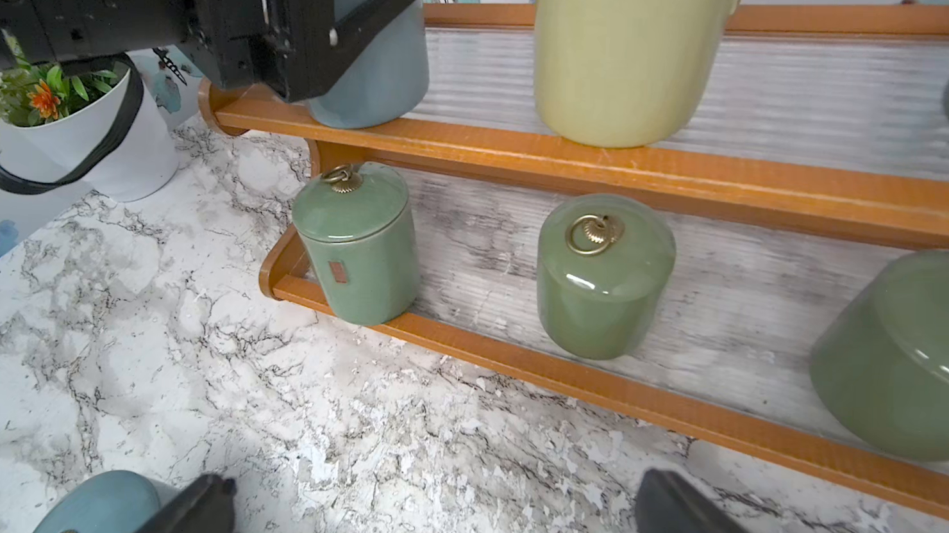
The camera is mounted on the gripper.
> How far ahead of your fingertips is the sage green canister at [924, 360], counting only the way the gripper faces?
The sage green canister at [924, 360] lies ahead of the gripper tips, along the gripper axis, by 8.7 centimeters.
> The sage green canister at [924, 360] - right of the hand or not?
Yes
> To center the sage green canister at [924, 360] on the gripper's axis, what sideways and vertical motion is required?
The alignment correction needed for the sage green canister at [924, 360] in the gripper's own frame is 21.6 centimeters right and 3.4 centimeters down.
